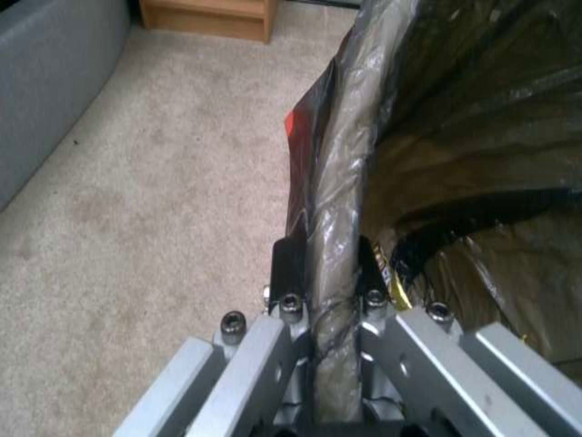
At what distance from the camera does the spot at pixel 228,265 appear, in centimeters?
Roughly 49.4 centimeters from the viewpoint.
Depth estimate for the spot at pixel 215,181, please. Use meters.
It's 0.595 meters away.
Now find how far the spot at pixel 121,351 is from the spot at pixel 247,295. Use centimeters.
I get 17.9 centimeters.
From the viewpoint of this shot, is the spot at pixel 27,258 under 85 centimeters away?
yes
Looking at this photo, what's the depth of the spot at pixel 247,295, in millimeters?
Its depth is about 465 millimeters.
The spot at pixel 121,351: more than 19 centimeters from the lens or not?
yes
